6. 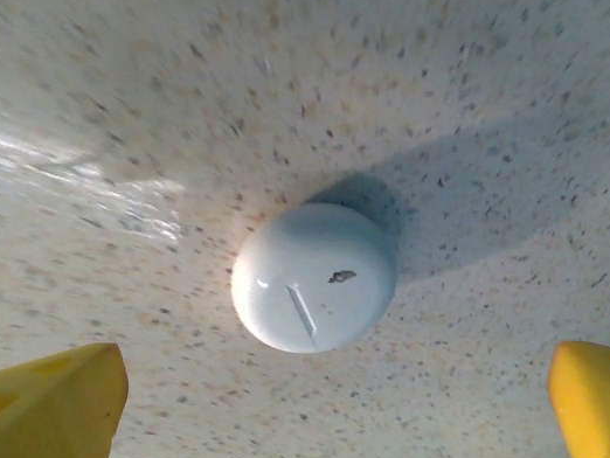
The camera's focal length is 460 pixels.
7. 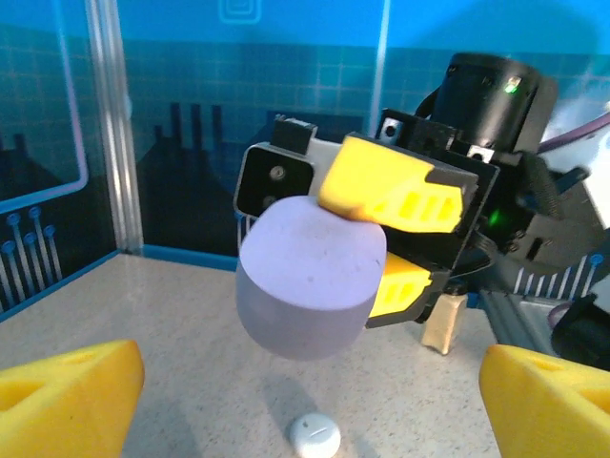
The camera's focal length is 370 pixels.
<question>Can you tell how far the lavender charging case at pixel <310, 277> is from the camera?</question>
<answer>9 cm.</answer>
